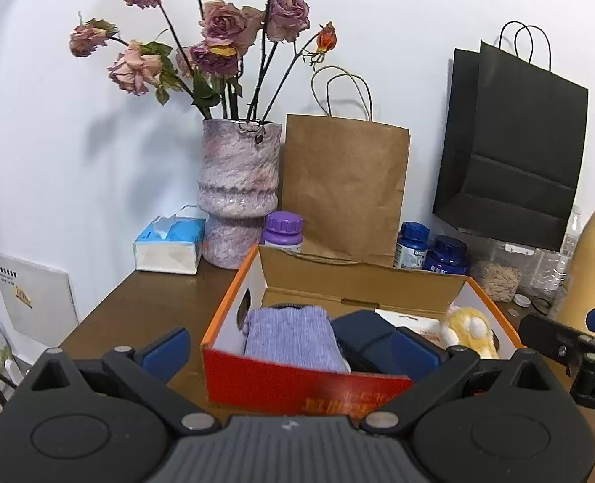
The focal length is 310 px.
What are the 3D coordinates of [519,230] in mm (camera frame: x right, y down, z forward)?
(383, -22, 442)

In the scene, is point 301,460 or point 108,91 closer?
point 301,460

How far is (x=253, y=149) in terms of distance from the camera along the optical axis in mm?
434

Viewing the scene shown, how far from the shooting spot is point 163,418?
57 mm

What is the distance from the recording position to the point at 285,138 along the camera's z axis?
0.497 m

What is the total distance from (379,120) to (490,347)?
16.28 inches

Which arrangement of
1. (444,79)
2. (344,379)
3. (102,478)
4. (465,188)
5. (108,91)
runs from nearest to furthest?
1. (102,478)
2. (344,379)
3. (465,188)
4. (444,79)
5. (108,91)

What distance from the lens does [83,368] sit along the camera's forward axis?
7.7cm

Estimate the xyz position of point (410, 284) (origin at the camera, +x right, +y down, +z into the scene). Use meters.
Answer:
(0.164, 0.062, 0.436)

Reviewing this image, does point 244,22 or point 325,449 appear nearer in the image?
point 325,449

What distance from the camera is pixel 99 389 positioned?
0.078m

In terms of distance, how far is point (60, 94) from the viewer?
515 mm

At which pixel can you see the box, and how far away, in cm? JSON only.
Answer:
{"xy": [302, 384], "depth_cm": 22.9}

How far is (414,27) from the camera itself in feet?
1.460

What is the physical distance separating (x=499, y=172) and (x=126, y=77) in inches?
21.80

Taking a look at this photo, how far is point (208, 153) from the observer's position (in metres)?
0.441

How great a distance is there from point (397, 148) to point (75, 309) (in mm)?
896

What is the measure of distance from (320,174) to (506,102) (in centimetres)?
34.1
